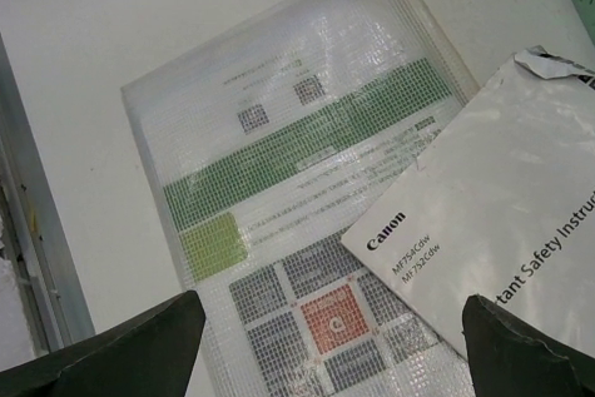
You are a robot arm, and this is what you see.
If the gripper must move toward the metal rail at pixel (8, 195), should it shift right or left in this view?
a: right
b: left
Answer:
b
A vertical partition drawn in the image halfway between the metal rail at pixel (8, 195) and the white Canon booklet at pixel (576, 246) splits the picture in two. Which part holds the white Canon booklet at pixel (576, 246): right or left?
a: left
b: right
Answer:
b
Could a small leftward step, from the camera's view, help line the gripper up with the white Canon booklet at pixel (576, 246)?
a: no
b: yes
Answer:
a
